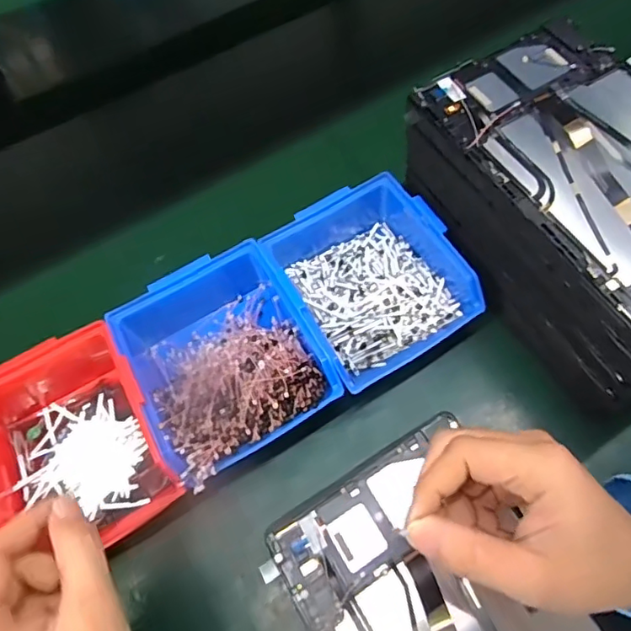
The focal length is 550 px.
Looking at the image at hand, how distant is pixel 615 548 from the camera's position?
0.855 ft

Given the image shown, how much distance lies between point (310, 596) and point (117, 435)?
18.1 cm

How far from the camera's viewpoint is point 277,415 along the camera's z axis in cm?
38.6

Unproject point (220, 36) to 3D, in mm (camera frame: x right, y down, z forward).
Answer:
(-135, -407, 787)

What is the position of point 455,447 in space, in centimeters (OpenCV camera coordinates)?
(7.2, 6.7, 27.7)

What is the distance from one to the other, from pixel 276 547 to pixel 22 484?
190mm

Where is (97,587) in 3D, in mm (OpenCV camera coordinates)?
(-104, 131, 283)

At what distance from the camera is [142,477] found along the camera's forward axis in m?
0.402

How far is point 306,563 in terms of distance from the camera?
358 mm

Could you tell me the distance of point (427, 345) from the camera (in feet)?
1.345

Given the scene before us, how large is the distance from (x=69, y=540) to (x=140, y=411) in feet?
0.313

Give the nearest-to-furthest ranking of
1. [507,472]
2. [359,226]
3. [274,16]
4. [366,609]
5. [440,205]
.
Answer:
[507,472]
[366,609]
[440,205]
[359,226]
[274,16]

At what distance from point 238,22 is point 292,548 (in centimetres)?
70.9

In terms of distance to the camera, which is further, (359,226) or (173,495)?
(359,226)

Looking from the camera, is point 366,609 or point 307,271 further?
point 307,271

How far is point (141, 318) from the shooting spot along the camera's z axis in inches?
18.62

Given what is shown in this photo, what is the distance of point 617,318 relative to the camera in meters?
0.298

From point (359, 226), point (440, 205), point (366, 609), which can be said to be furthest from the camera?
point (359, 226)

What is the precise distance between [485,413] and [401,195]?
0.181 metres

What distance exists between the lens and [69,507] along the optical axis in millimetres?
311

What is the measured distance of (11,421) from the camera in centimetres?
44.2

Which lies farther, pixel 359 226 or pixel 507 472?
pixel 359 226

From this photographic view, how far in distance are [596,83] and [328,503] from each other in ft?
1.153
